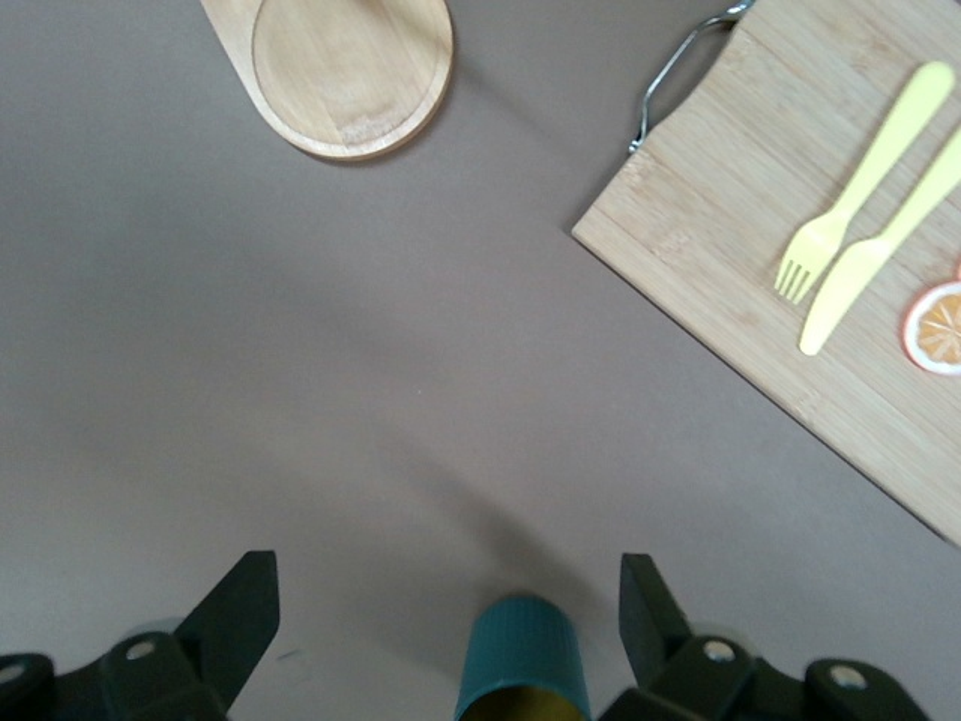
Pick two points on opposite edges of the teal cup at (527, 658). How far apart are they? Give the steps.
Actual span ≈ 7.1 cm
Edge pixels: (466, 658), (580, 658)
Span in pixels = 580 - 466 = 114 px
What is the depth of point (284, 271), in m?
0.392
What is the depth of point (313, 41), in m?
0.367
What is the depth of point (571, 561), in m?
0.402
